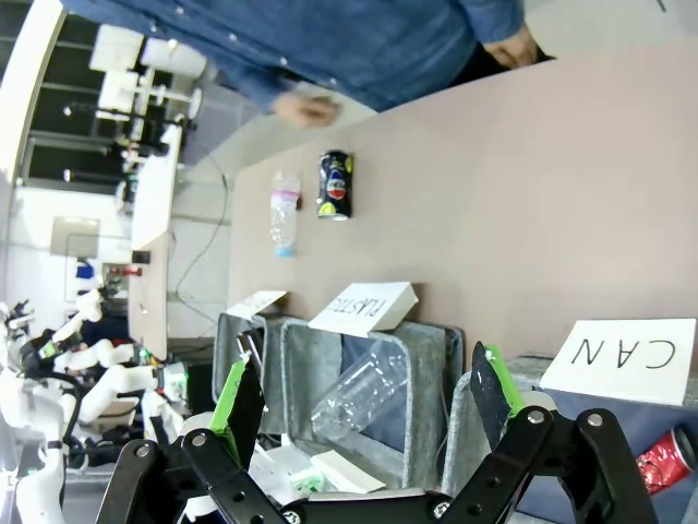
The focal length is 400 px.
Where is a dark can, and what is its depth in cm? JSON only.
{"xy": [335, 163], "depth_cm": 63.6}
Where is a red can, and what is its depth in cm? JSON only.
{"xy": [668, 463], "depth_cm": 22.9}
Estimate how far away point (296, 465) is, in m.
0.871
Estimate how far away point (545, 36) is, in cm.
117.2
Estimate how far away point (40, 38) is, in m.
3.730
